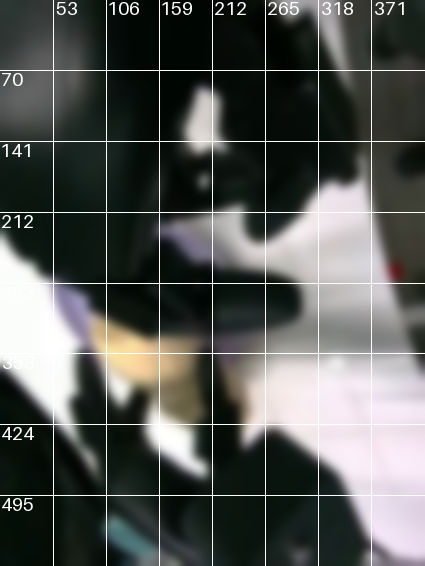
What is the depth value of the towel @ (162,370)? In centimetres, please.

24.8

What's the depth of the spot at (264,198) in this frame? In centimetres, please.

11.5

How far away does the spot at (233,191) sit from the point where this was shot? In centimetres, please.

12.7

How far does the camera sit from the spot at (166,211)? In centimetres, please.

14.4

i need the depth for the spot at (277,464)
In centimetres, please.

14.6

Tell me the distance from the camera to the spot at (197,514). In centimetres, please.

14.5

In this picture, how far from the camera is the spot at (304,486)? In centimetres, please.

13.6

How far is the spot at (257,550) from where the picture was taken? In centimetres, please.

12.6

